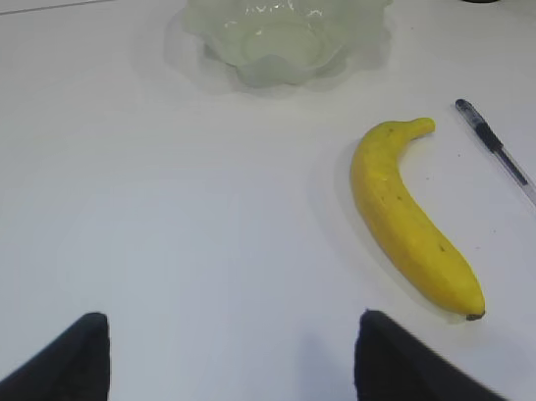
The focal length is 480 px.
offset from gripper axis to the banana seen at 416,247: right 5.4 in and down 2.8 in
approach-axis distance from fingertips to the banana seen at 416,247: 8.7 in
